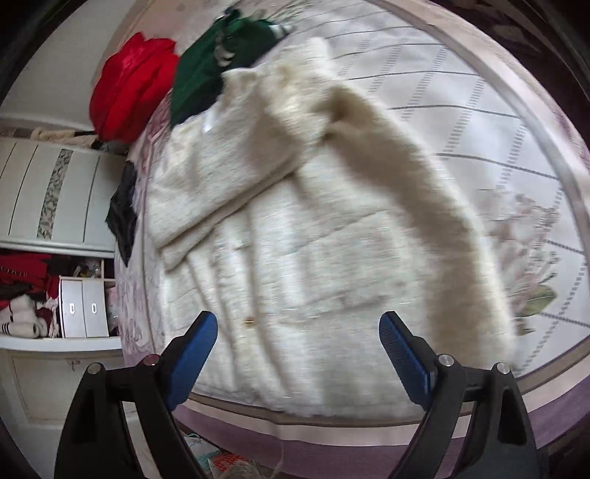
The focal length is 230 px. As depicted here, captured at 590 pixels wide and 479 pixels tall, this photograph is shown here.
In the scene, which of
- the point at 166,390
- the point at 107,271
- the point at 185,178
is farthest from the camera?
the point at 107,271

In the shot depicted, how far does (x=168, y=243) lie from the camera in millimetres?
362

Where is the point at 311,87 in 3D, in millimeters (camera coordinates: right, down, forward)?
(19, -182, 200)

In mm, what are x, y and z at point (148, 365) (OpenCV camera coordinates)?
(-54, 42, 63)

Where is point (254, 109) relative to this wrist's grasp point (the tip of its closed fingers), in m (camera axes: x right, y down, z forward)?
(-0.052, -0.221, 0.118)

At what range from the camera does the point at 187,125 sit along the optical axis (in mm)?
377

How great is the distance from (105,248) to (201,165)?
157.1 cm

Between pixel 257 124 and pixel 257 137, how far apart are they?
2.0cm

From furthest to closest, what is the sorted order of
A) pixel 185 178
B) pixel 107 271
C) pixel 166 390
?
1. pixel 107 271
2. pixel 185 178
3. pixel 166 390

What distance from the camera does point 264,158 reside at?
0.765 feet

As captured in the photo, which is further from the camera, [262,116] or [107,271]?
[107,271]

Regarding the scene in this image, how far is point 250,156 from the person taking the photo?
24.4cm

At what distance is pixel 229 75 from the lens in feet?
0.988

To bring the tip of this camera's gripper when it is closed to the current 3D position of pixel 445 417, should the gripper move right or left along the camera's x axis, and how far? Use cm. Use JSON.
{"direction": "right", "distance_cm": 4.2}

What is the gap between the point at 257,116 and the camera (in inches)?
9.61

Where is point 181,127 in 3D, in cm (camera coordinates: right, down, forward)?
(-24.2, -26.7, 38.7)

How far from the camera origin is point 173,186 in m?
0.365

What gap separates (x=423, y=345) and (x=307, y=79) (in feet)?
0.894

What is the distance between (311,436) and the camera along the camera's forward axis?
0.643ft

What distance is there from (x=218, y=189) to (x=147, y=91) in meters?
0.907

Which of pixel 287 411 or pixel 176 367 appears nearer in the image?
pixel 176 367

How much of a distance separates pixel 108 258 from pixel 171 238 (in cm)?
151.2

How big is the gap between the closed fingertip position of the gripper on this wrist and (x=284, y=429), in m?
0.203

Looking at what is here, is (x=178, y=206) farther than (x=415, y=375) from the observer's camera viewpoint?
Yes

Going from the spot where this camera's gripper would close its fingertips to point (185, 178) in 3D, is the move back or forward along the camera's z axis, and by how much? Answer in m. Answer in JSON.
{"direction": "forward", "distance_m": 0.206}

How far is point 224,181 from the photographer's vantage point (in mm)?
267

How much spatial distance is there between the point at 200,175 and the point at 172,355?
0.296 meters
